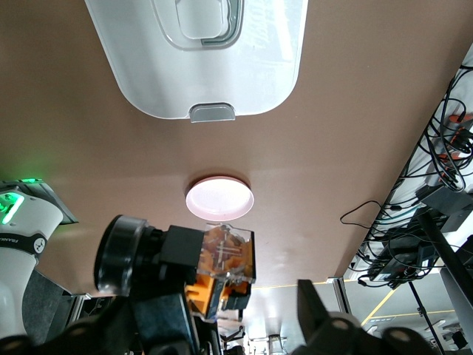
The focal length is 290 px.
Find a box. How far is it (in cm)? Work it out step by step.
Location: (196, 55)
Edges: (108, 60), (299, 60)
Size in the image = 299 − 108 = 191 px
Real size ≈ 23.3 cm
Depth = focal length × real size / size in the image = 290 × 23.3 / 191 = 35.4 cm
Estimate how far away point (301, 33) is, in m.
0.335
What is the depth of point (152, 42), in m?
0.327
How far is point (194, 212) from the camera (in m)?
0.801
